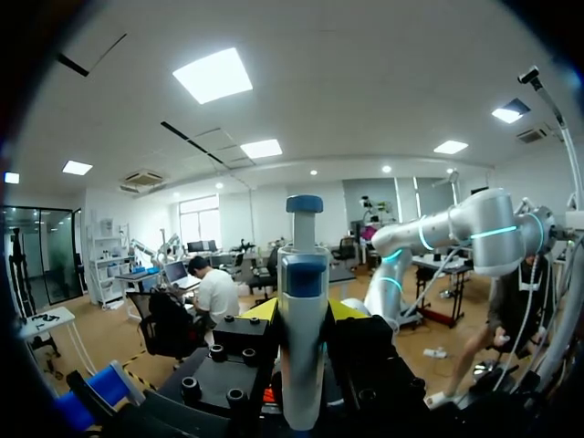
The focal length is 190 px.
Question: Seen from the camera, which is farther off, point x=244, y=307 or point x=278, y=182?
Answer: point x=278, y=182

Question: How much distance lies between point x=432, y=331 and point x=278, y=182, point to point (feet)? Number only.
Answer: 15.5

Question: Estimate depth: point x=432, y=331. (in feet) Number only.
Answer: 5.1

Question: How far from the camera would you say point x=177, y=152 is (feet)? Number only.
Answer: 8.1

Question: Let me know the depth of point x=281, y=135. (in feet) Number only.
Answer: 8.7

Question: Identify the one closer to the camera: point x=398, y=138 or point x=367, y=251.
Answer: point x=398, y=138

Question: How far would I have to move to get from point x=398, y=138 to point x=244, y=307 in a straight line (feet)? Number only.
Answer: 13.0

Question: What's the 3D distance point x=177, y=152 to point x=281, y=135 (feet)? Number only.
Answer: 5.6

